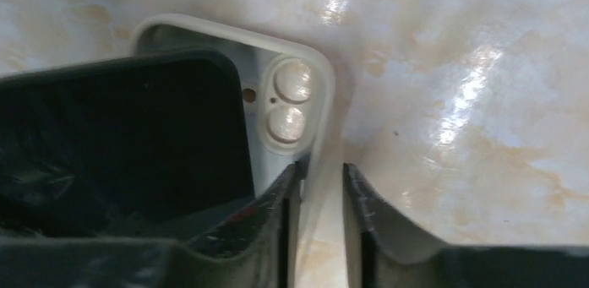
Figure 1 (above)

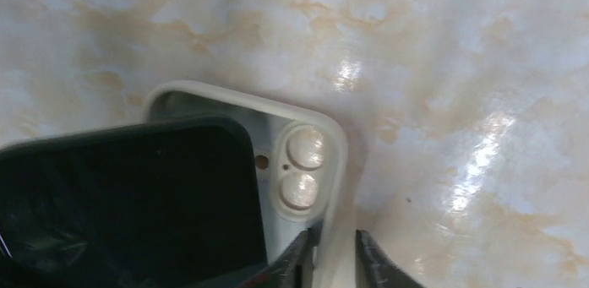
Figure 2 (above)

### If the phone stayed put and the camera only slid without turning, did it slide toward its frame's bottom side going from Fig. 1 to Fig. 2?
No.

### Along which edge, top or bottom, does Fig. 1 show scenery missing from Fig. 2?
Bottom.

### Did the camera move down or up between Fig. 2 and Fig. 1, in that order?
Down.

